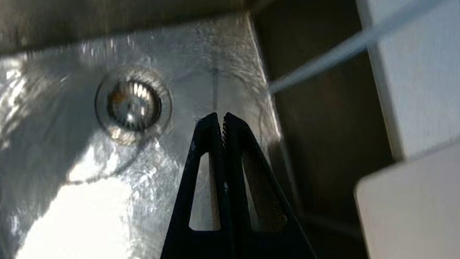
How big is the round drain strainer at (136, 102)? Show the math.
Physical span ≈ 11.6 cm
Edges: (97, 115), (168, 92)
Span in the image = sqrt((168 - 97)^2 + (115 - 92)^2) = 75 px
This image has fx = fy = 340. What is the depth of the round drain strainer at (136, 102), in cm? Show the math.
Depth = focal length * physical span / span in the image = 340 * 11.6 / 75 = 52.6 cm
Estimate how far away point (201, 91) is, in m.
0.564
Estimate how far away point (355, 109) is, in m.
0.447
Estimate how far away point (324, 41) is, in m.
0.453
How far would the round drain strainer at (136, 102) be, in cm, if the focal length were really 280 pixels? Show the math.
Depth = focal length * physical span / span in the image = 280 * 11.6 / 75 = 43.3 cm
